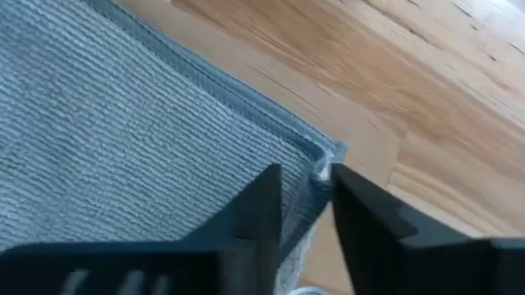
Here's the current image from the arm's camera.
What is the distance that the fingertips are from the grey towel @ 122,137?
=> Around 2.7in
